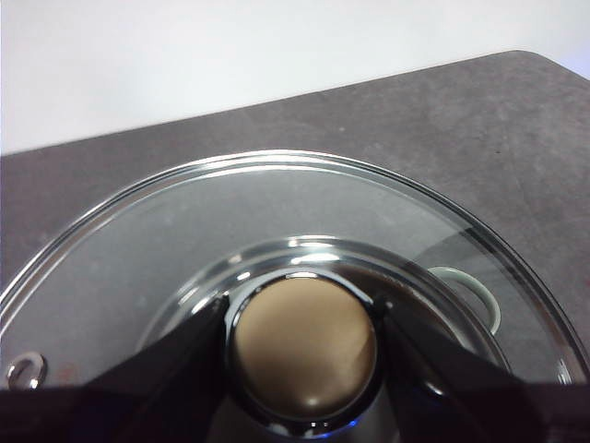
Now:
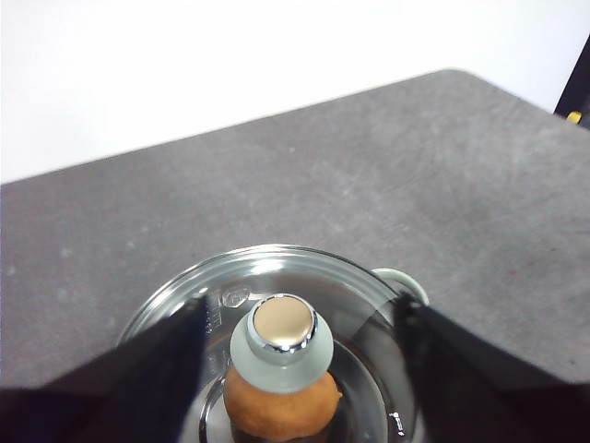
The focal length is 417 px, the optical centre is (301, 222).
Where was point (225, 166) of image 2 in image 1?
[270, 143]
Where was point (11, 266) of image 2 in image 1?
[44, 234]
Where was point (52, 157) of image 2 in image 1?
[92, 122]
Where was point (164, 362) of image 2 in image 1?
on the gripper
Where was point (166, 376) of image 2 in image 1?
on the gripper
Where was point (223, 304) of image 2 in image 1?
hidden
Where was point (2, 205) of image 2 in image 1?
[39, 169]
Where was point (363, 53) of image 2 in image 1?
[426, 27]
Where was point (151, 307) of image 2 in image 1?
[188, 297]
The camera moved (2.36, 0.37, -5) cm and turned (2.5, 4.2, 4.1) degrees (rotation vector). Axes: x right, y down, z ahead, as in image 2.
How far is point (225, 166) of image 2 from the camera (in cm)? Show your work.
Same point in image 1: (270, 143)
Lens distortion: small
Corrected for the turn = (270, 143) rotated by (-2.5, -4.2, -4.1) degrees = (234, 165)
Shift in x = 234 − 225 = 9 px, too small to triangulate
Depth ≈ 72.5 cm
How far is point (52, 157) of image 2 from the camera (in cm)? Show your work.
Same point in image 1: (92, 122)
Lens distortion: small
Corrected for the turn = (92, 122) rotated by (-2.5, -4.2, -4.1) degrees = (48, 154)
Shift in x = 48 − 52 = -4 px, too small to triangulate
Depth ≈ 67.7 cm
